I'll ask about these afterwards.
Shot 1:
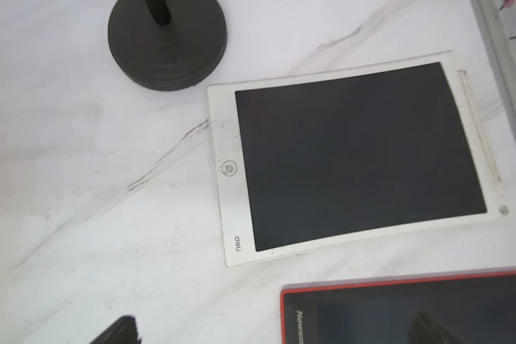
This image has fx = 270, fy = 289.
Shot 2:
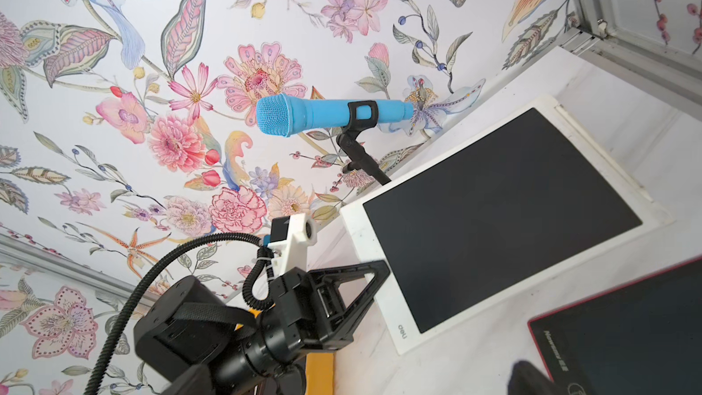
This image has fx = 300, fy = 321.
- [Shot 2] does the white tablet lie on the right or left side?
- right
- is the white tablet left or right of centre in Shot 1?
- right
